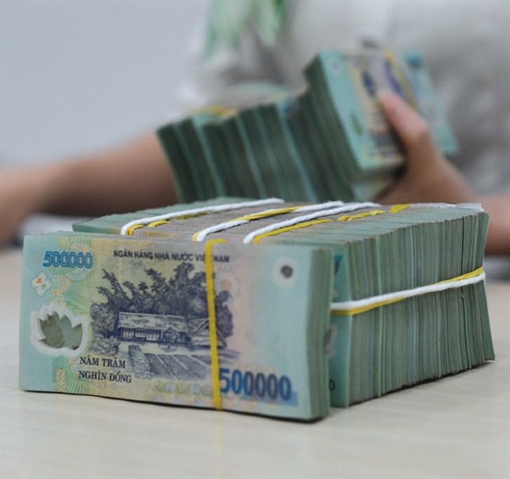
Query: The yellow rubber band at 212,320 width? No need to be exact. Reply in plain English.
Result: Maybe 3 mm.
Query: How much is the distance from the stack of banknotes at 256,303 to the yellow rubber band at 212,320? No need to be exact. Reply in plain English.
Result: Close to 21 mm.
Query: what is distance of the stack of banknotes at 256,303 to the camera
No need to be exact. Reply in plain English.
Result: Maybe 624 mm.
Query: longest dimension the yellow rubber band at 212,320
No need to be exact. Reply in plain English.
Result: 68 mm end to end.
